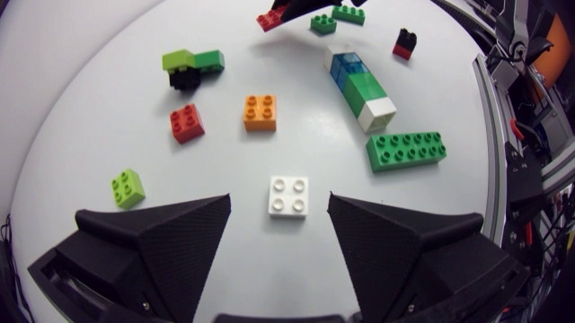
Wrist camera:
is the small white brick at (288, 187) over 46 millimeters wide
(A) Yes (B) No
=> B
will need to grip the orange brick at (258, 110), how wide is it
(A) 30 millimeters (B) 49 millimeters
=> A
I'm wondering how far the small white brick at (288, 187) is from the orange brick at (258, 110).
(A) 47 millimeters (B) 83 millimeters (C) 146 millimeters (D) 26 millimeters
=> B
